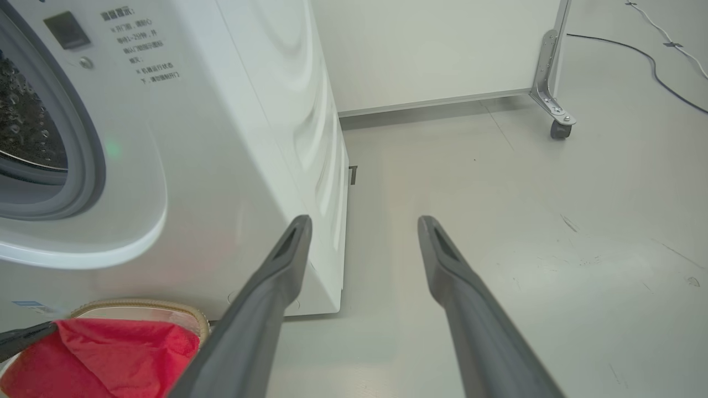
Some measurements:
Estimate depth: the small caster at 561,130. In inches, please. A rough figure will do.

approximately 25 inches

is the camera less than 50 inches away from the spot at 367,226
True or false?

true

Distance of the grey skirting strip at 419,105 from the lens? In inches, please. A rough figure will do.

approximately 31 inches

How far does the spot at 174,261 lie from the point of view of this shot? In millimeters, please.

approximately 311 millimeters

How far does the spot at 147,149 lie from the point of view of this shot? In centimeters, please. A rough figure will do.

approximately 22 centimeters

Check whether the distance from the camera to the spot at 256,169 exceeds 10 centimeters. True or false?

true

